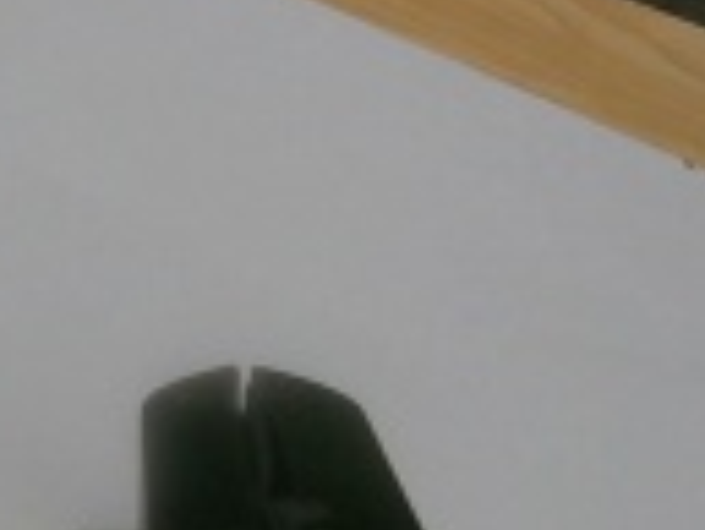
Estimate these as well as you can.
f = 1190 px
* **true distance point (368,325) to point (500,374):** 3.3 cm
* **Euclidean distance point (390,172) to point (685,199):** 7.7 cm
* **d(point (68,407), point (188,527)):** 19.1 cm
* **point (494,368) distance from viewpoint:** 28.7 cm
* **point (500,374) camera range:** 28.6 cm
